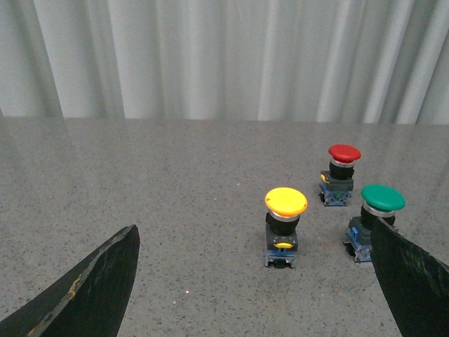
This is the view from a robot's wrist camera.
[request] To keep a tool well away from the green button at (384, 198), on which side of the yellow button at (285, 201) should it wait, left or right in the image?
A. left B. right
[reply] A. left
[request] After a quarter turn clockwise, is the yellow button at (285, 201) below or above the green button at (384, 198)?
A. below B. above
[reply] B. above
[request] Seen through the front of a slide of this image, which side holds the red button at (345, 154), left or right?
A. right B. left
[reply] A. right
